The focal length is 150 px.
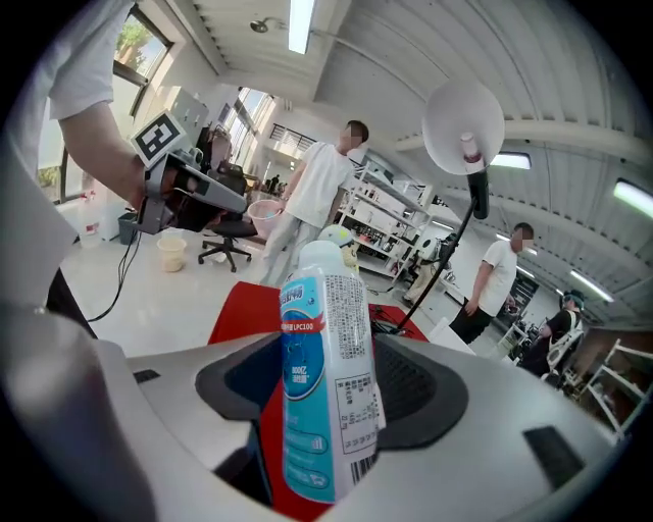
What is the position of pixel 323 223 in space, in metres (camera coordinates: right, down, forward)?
(-0.051, -0.299, 1.257)

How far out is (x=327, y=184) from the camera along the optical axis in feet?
3.629

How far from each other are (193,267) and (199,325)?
2.422ft

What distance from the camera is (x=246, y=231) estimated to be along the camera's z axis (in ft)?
4.934

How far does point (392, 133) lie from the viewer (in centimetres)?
241.2

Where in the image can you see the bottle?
(320,378)

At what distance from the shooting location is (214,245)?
1.592 metres

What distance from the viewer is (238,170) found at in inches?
63.52

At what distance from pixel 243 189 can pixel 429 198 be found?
399.3cm

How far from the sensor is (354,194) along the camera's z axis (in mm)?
2553

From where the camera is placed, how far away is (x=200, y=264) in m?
1.348

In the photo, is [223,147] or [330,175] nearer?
[330,175]

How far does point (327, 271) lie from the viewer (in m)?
0.088

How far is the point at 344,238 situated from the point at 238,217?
1.942m

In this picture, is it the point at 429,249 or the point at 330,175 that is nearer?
the point at 330,175

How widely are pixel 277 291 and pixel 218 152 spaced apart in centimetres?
392.1

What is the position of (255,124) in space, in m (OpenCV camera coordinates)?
(-3.063, -5.552, 4.739)

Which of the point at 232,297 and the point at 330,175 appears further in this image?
the point at 330,175
